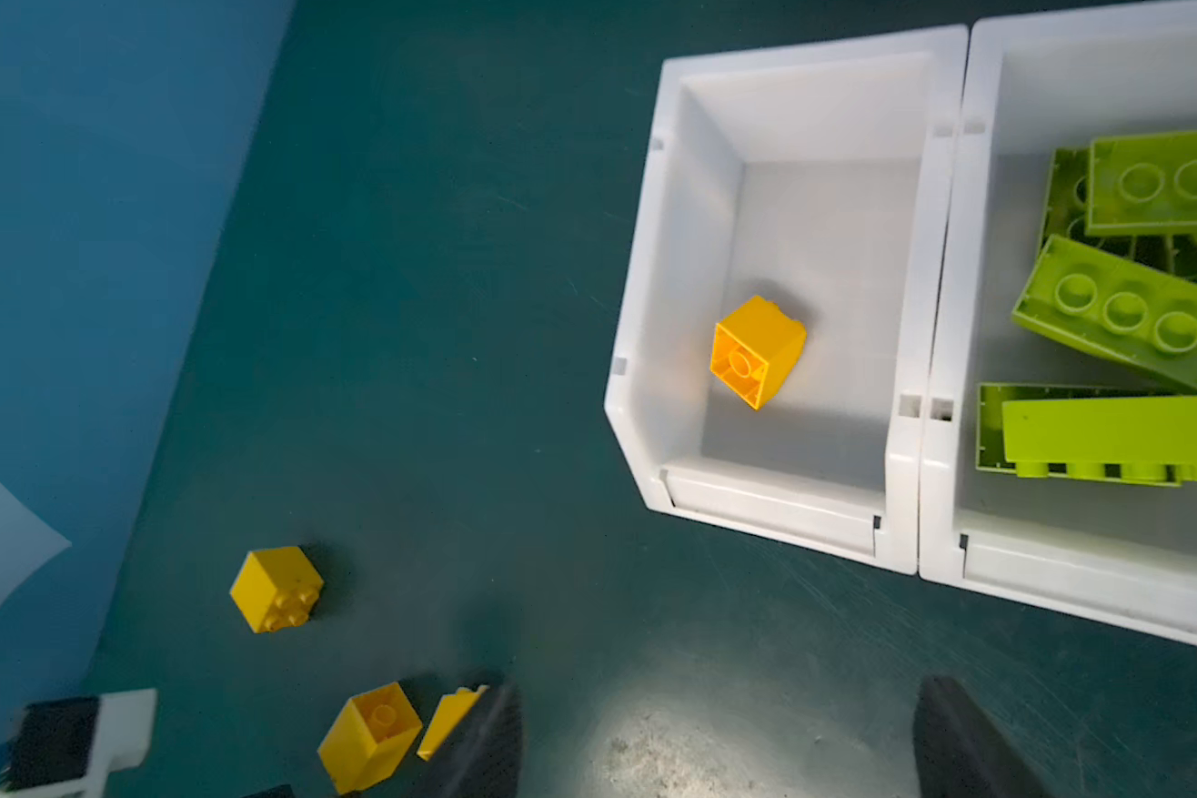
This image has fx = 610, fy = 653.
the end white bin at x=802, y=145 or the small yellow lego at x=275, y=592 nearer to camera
The end white bin
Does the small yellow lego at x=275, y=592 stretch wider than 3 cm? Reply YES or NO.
YES
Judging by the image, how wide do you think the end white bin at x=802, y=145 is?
11.7 cm
